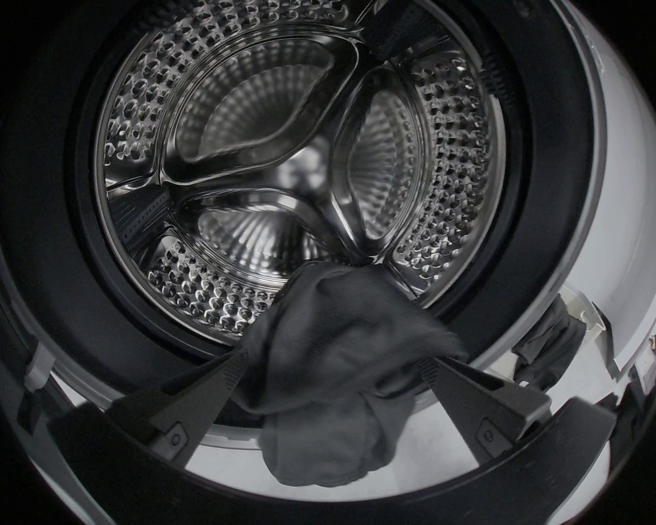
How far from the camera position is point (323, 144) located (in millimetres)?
238

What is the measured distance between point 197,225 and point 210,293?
13.2 centimetres

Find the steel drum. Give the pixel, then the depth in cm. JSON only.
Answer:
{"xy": [274, 136], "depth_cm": 22.5}

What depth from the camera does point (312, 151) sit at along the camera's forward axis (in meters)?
0.240

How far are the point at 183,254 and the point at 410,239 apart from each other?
445 millimetres

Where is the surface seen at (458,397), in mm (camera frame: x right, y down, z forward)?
(55, 57, 53)

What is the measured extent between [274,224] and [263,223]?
0.021m

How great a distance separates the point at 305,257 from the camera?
36.5 cm

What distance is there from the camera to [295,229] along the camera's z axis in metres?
0.331

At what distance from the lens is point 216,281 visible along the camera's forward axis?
0.982 ft

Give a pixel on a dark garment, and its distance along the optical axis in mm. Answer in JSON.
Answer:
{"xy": [329, 410], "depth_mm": 111}

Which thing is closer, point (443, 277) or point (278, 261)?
point (443, 277)

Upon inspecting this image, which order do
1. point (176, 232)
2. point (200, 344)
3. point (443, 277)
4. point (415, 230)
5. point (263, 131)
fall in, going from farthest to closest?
point (415, 230), point (176, 232), point (263, 131), point (443, 277), point (200, 344)

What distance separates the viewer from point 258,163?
0.240 m

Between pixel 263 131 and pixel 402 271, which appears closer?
pixel 263 131

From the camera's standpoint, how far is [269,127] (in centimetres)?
22.0

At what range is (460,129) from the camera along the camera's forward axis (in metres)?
0.197

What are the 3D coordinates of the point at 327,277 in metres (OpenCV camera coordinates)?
(0.000, 0.011, 0.132)

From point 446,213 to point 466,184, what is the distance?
0.063 metres
